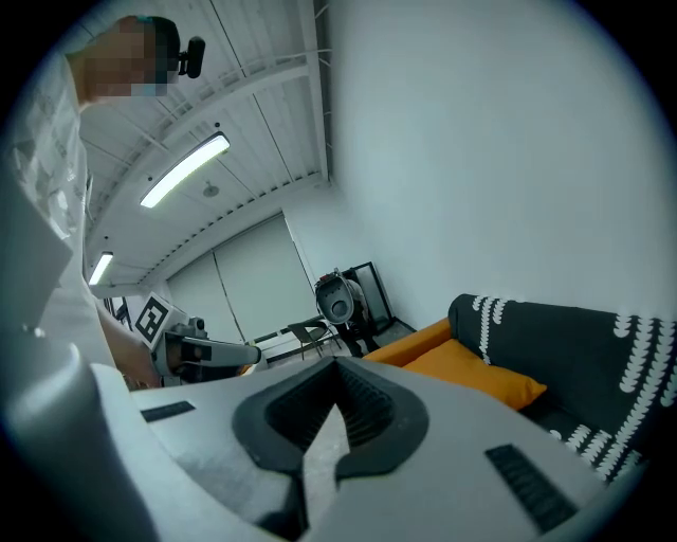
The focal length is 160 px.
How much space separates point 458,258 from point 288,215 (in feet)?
8.679

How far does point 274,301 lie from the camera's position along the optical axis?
265.9 centimetres

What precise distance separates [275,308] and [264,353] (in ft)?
2.534

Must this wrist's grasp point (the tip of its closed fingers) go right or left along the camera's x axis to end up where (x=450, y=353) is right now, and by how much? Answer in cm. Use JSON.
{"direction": "right", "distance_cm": 49.1}

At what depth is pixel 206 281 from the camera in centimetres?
269.0

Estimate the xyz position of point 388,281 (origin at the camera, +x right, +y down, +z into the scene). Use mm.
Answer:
(619, 115, 1968)

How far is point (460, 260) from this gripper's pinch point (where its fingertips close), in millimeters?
881

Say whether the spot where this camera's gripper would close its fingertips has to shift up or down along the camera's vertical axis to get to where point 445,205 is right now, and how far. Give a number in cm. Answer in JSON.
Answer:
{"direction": "up", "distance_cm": 38.3}

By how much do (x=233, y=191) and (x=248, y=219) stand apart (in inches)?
24.35

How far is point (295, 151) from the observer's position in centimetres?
199.5

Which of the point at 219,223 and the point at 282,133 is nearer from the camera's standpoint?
the point at 282,133

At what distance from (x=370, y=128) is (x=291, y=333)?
2805 millimetres

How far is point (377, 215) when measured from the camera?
156.1 cm

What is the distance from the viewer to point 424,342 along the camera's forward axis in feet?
2.413

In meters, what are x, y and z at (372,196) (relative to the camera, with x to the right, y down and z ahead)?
(0.326, -0.744, 1.470)

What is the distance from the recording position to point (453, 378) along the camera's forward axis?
1.393 feet

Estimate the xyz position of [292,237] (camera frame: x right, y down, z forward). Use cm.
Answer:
(-80.9, -58.8, 264.3)

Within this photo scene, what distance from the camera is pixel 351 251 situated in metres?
2.573

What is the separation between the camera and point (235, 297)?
8.749 ft

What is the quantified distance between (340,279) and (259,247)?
2025mm

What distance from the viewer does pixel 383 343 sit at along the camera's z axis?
1.861 meters

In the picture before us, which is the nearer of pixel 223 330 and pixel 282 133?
pixel 282 133

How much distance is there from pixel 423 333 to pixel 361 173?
1563mm

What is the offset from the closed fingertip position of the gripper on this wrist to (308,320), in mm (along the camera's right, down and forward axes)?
(-525, 765, 2513)

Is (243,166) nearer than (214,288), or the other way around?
(243,166)
